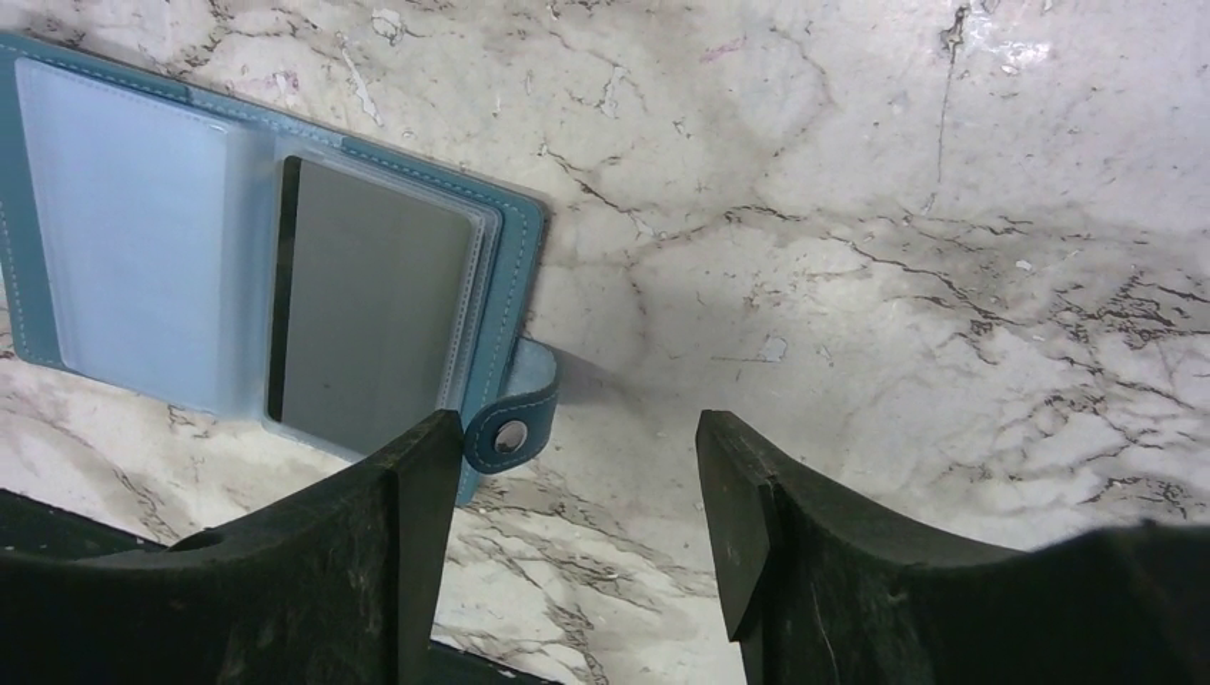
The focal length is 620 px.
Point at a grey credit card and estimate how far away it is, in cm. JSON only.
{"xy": [375, 249], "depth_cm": 16.5}
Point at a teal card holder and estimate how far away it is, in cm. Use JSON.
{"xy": [266, 271], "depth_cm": 17.3}
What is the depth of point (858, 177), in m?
0.15
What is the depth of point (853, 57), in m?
0.14
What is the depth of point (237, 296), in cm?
17.7
